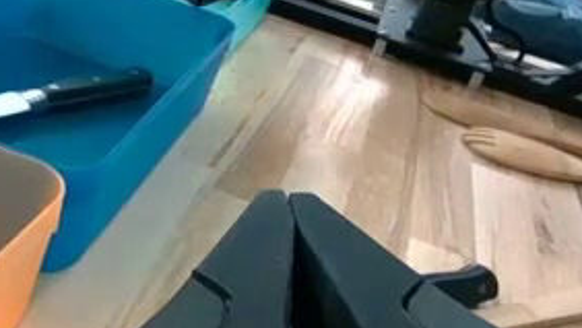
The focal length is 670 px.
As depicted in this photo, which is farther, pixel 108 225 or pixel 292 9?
pixel 292 9

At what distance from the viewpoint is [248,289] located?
0.073 meters

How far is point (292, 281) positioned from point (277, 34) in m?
0.635

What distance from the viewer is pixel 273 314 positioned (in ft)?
0.226

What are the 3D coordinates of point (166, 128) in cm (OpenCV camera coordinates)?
(-7.6, -2.1, 39.8)

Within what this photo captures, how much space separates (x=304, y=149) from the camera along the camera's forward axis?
1.640 ft

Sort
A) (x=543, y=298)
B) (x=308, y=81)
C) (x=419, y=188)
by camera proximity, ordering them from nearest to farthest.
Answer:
(x=543, y=298) < (x=419, y=188) < (x=308, y=81)

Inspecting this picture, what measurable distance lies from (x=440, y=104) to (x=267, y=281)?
598mm

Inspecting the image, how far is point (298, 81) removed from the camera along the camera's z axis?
612 mm

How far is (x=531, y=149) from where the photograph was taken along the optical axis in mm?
611

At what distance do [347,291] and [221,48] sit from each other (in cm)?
39.3

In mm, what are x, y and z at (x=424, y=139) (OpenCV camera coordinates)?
(111, -22, 579)

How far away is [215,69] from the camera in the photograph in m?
0.461

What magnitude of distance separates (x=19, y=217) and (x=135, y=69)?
0.240 metres

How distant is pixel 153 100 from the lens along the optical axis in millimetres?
497

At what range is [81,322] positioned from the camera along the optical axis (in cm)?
29.8

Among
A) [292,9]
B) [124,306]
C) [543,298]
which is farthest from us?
[292,9]

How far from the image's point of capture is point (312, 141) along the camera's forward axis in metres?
0.518

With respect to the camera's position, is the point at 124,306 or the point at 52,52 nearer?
the point at 124,306

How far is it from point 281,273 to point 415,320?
0.017m

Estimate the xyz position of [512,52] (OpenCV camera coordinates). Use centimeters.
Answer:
(25.3, -12.9, 79.0)

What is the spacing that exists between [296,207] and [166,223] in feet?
0.942

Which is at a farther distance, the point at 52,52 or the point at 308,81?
the point at 308,81
